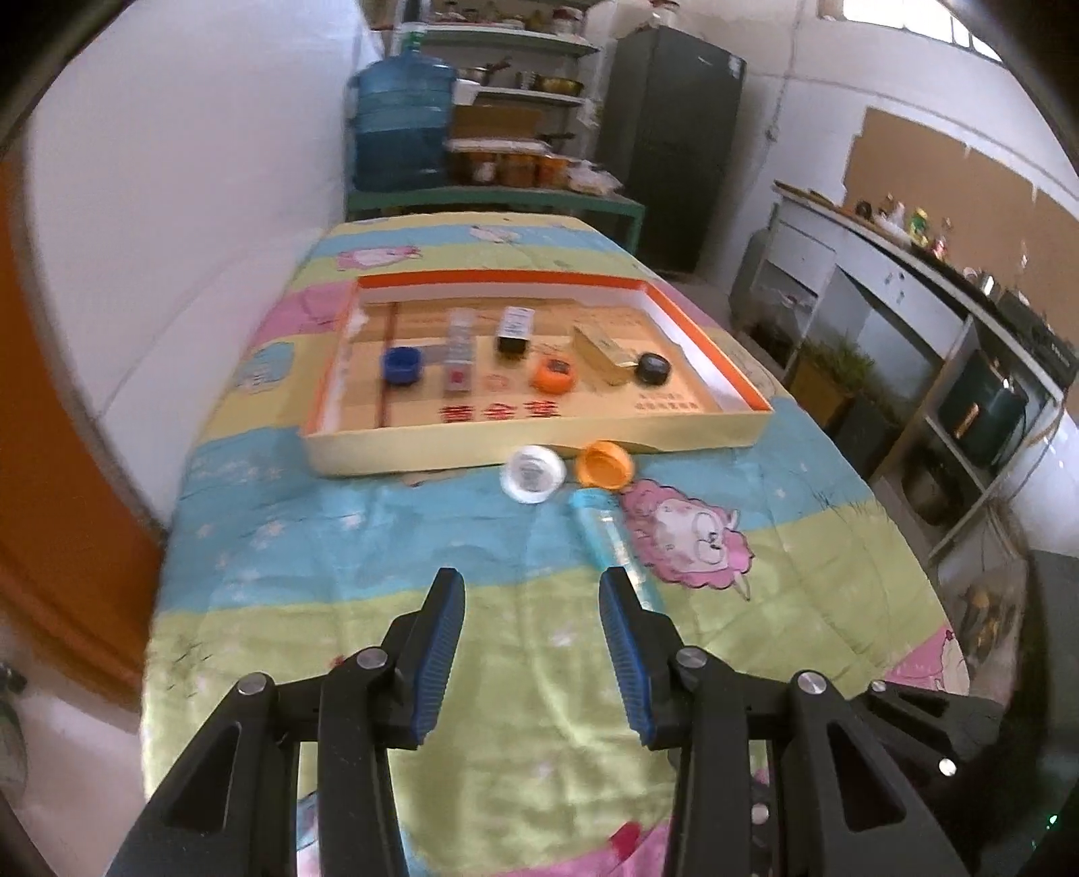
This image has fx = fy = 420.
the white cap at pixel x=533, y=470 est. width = 30 mm
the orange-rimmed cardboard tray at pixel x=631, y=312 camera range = 401 mm
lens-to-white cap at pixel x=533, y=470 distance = 224 mm
